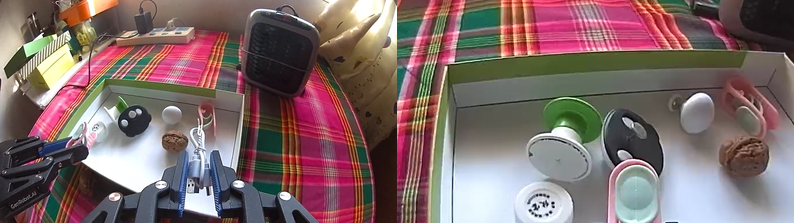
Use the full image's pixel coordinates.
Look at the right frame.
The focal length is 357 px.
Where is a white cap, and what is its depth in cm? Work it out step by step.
Pixel: (543, 216)
Edges: (514, 219), (573, 213)
Size in the image = sqrt((573 - 514)^2 + (219 - 213)^2) = 59 px
Real size ≈ 2.6 cm
Distance from the camera = focal length * real size / size in the image = 357 * 2.6 / 59 = 15.7 cm
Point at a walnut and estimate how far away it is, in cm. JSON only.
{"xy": [743, 157], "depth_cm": 19.0}
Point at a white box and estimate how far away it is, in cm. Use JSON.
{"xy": [442, 190], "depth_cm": 14.6}
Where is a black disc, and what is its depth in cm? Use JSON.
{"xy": [633, 137], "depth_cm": 18.6}
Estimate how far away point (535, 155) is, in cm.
16.9
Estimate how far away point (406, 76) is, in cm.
21.6
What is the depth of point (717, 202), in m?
0.192
